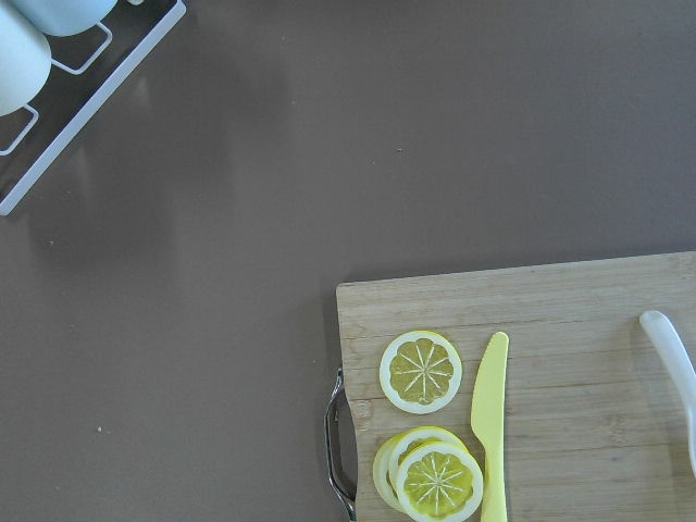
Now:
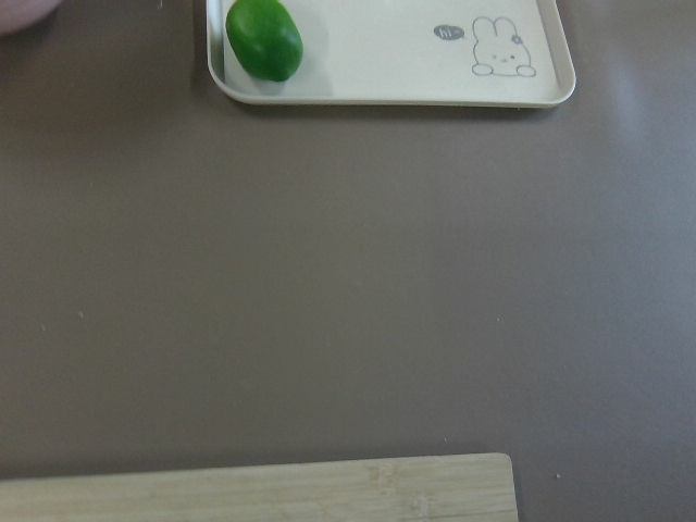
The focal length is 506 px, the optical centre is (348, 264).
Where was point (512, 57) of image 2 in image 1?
out of view
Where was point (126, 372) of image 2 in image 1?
[446, 194]
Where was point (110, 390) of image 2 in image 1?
[436, 210]
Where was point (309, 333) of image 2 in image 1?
[599, 149]
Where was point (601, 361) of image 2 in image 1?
out of view
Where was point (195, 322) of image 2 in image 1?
[496, 148]
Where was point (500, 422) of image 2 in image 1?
out of view
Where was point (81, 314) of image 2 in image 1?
[402, 151]
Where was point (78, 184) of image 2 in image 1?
[378, 39]
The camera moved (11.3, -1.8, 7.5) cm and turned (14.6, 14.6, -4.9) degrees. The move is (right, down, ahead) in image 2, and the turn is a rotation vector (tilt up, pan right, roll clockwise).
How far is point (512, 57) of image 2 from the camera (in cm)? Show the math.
Same point in image 1: out of view, so can't triangulate
Estimated depth ≈ 44.0 cm
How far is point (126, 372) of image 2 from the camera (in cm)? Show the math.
Same point in image 1: (446, 194)
Lens distortion: small
With the camera's turn undone = (446, 194) rotated by (-14.6, -14.6, 4.9) degrees = (315, 327)
Parallax in x = 315 − 126 = 189 px
Pixels from centre = 315 − 348 = -33 px
Depth = (focal length × move right − pixels from centre × move ahead) ÷ parallax = (506 × 11.3 − (-33) × 7.5) ÷ 189 = (5717.8 − (-247.5)) ÷ 189 = 5965.3 ÷ 189 = 31.6 cm
